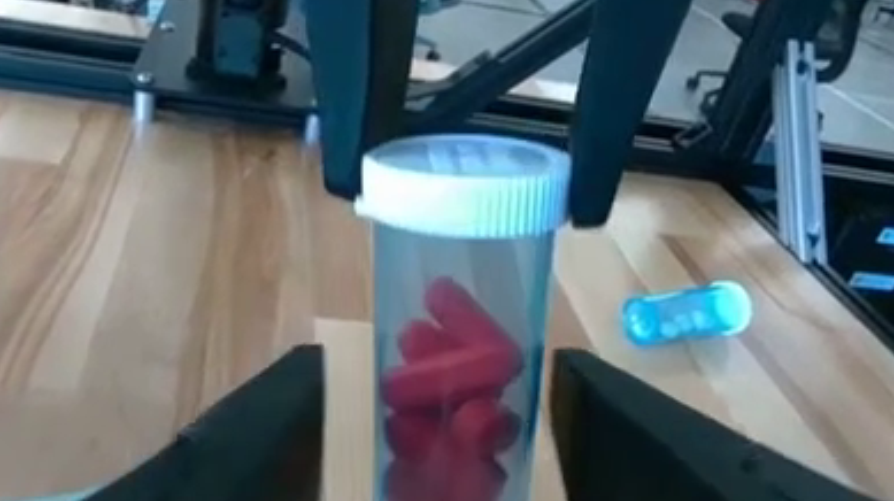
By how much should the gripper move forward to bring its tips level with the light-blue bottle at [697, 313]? 23.6cm
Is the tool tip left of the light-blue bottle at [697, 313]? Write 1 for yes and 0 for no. 1
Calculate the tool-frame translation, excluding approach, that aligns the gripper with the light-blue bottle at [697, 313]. right 14.3cm, then down 9.6cm
